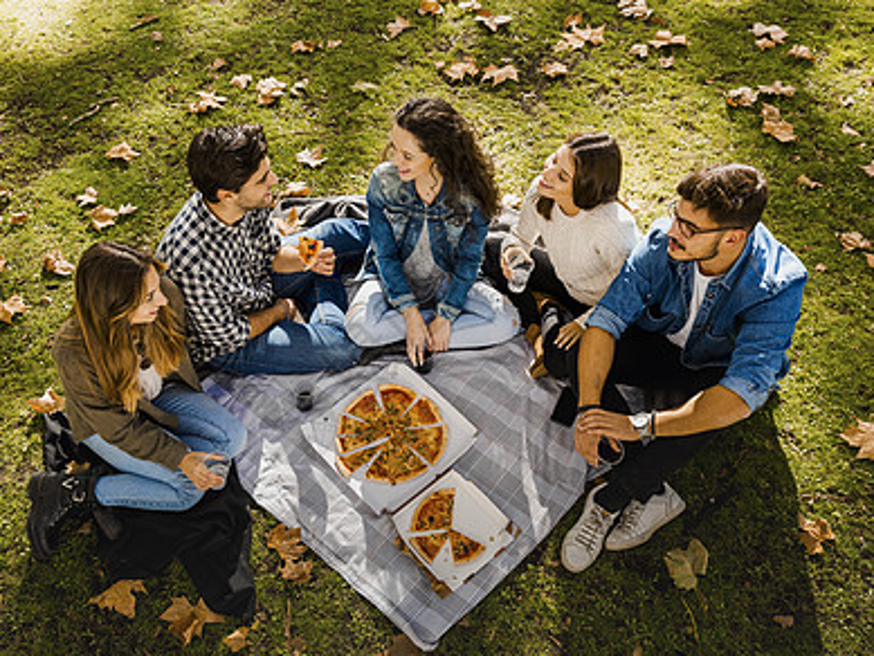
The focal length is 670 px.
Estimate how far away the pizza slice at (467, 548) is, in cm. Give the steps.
Edges: (451, 546), (485, 546)
Physical size ≈ 19.1 cm
Apparent size = 485 - 451 = 34 px
Distance from the camera = focal length × physical size / apparent size = 670 × 19.1 / 34 = 376.4 cm
